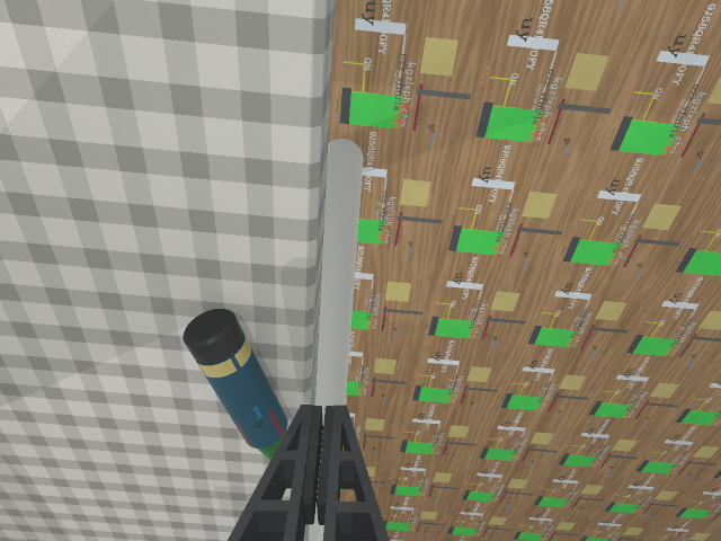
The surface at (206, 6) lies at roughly 0.09 meters from the camera.
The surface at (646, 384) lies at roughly 1.37 meters from the camera.
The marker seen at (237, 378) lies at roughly 0.14 meters from the camera.
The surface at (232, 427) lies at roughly 0.18 meters from the camera.
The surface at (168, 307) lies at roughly 0.14 meters from the camera.
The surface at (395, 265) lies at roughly 1.14 meters from the camera.
